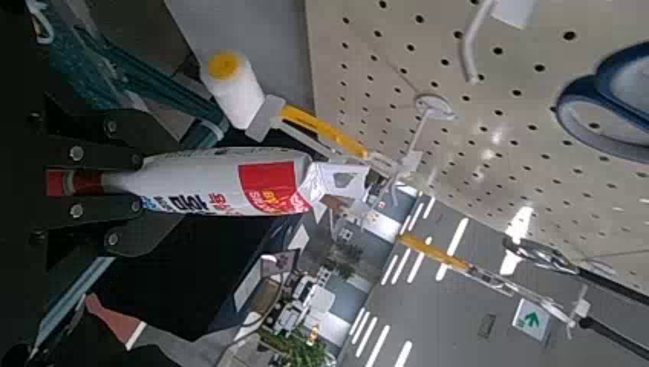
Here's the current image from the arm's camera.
The tube at (215, 184) lies at roughly 10cm from the camera.
Point (400, 51) has a depth from the camera of 27cm.
The camera is separated from point (501, 216) by 45cm.
The vector from point (391, 142) to the tube at (215, 184) has a length of 34cm.
The camera sees point (567, 123) at a depth of 15cm.
In camera coordinates, point (391, 142) has a depth of 42cm.
